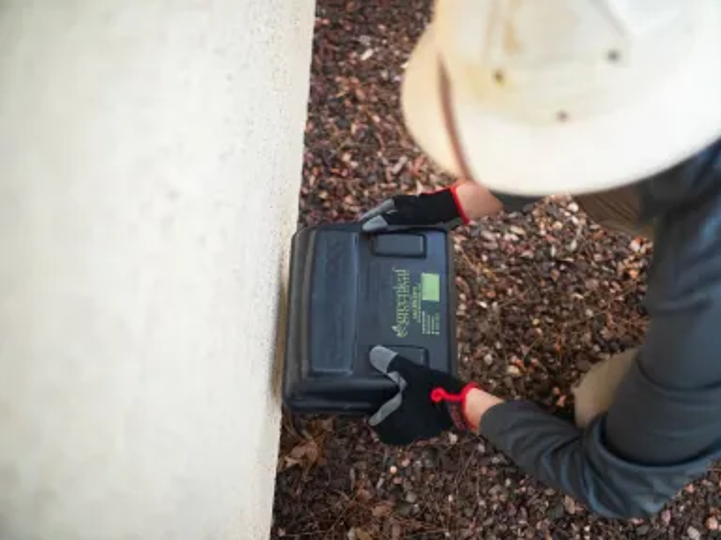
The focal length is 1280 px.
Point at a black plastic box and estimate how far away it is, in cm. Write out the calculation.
Position in the image: (365, 314)
Endpoints: (293, 411), (427, 229)
Size in pixels = √((427 - 293)² + (411 - 229)²) = 226 px
Actual size ≈ 34.0 cm
Depth = focal length × actual size / size in pixels = 1280 × 34.0 / 226 = 192.6 cm
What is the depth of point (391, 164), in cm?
220.5
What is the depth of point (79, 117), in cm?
141.8
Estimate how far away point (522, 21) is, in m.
1.257
